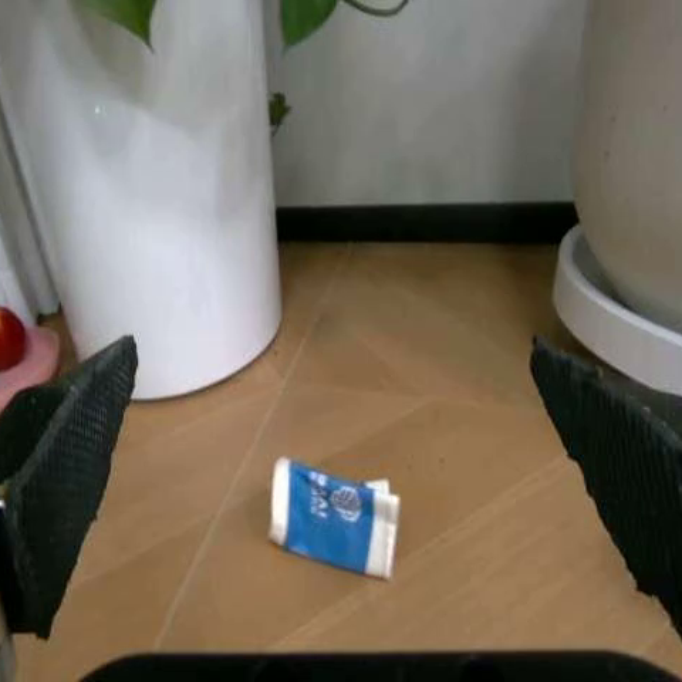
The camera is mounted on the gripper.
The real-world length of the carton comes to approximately 11cm.
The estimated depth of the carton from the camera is 42cm.
